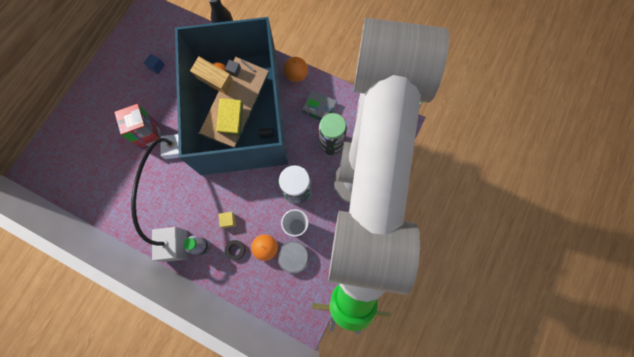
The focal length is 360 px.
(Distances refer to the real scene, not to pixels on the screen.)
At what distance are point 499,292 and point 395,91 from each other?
1.61m

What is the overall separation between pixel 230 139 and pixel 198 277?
38.9 cm

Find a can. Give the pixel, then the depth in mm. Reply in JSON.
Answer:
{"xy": [293, 257], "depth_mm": 971}

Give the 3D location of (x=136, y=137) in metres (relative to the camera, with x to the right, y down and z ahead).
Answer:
(-0.507, -0.116, 1.015)

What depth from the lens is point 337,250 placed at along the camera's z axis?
1.476 feet

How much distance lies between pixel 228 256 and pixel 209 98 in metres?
0.49

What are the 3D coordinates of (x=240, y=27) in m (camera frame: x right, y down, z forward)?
(-0.217, -0.427, 1.021)

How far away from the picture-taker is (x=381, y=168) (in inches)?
17.99

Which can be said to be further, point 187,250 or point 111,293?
point 111,293

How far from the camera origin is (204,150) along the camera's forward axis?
3.558ft

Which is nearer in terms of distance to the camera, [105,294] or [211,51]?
[211,51]

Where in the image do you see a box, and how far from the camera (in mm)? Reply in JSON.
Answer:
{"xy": [318, 105], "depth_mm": 1090}

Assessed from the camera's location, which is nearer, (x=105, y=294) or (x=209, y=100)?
(x=209, y=100)

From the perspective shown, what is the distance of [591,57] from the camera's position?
2021 millimetres

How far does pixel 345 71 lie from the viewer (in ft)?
6.63

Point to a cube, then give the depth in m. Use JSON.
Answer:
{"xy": [227, 219], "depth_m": 0.997}

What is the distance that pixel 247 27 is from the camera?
102.5 centimetres

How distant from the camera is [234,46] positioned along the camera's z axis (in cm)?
110.0

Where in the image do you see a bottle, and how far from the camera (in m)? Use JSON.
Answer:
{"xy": [197, 245], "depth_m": 0.930}

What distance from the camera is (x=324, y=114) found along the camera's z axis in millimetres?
1083

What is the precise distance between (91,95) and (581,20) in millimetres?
2508
